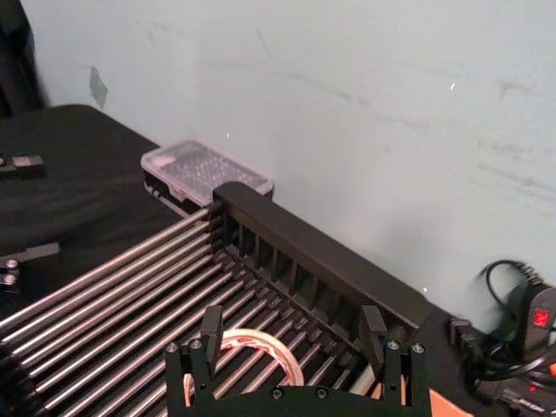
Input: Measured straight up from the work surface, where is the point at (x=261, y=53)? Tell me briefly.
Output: Its height is 19.1 centimeters.
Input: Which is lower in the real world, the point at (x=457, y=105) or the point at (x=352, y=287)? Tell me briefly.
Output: The point at (x=352, y=287) is lower.
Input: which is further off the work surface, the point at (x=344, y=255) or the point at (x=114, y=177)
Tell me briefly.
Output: It's the point at (x=344, y=255).
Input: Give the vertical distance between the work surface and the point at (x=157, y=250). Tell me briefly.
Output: Its height is 6.0 centimeters.
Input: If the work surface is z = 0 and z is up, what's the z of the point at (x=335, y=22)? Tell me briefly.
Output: It's 23.3 centimeters up.
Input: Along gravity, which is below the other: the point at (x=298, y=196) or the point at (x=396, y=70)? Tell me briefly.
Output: The point at (x=298, y=196) is lower.
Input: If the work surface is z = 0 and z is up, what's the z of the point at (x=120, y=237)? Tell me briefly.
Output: Its height is 0.0 centimeters.
